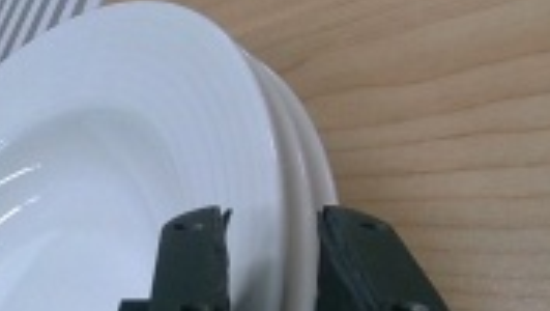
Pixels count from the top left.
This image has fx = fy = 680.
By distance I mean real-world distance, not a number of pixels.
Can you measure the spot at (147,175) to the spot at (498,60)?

0.093 m.

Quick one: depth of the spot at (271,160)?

0.112 m.

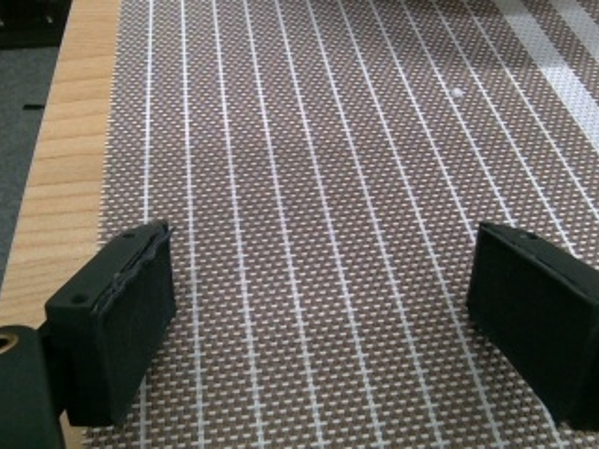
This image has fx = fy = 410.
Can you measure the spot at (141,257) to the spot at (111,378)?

0.022 m.

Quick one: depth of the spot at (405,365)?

0.096 m.

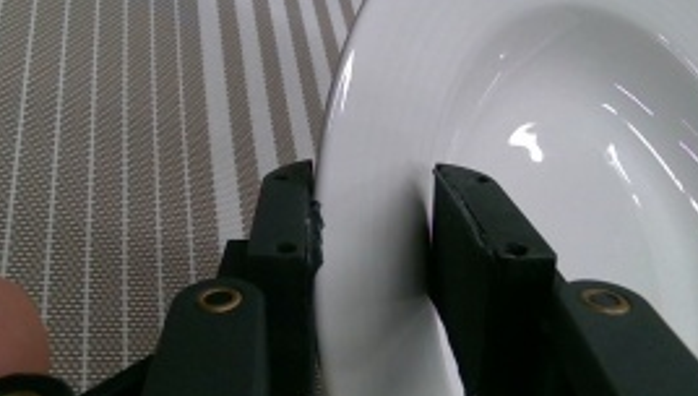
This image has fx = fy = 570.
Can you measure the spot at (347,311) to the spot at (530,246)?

0.028 m.

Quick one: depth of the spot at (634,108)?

0.179 m.

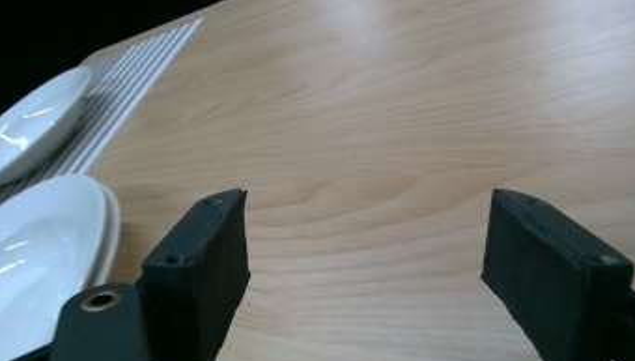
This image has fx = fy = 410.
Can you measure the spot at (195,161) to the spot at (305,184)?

0.115 m.

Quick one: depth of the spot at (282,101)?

0.304 m.

